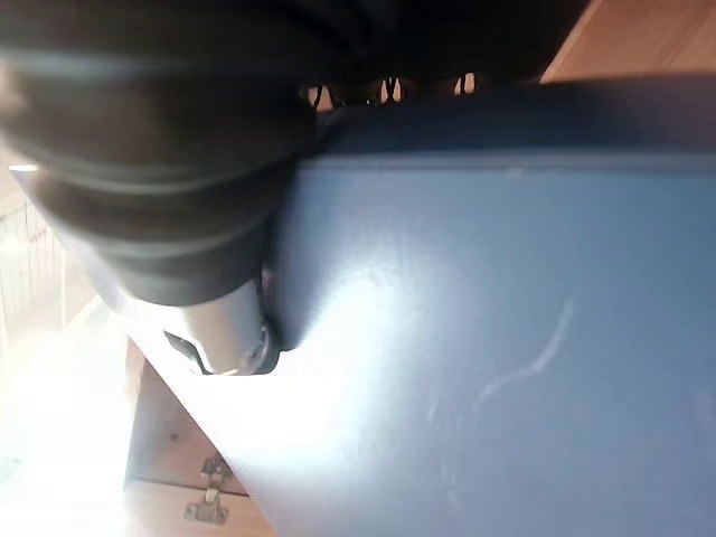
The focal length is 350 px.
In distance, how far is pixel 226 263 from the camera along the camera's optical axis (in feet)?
0.23

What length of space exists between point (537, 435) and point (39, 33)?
9.3 cm

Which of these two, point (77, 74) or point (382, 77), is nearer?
point (77, 74)

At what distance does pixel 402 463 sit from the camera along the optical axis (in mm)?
85

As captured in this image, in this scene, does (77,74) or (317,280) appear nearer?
(77,74)

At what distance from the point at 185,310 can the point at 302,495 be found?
0.279 ft

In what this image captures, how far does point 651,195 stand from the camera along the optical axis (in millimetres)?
39

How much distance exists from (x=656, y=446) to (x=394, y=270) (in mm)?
46

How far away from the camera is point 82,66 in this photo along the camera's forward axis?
0.149 feet

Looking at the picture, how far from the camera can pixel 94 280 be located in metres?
0.12

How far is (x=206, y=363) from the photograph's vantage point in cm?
8.7

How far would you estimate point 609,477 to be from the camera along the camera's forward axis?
0.06m

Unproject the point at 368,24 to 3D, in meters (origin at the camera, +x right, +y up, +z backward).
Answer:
(0.005, 0.046, -0.062)

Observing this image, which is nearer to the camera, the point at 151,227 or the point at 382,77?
the point at 151,227

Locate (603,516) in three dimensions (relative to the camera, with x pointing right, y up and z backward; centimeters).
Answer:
(4.6, -4.0, -6.1)

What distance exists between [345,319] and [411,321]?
0.048ft

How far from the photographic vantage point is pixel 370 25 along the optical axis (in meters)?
0.06
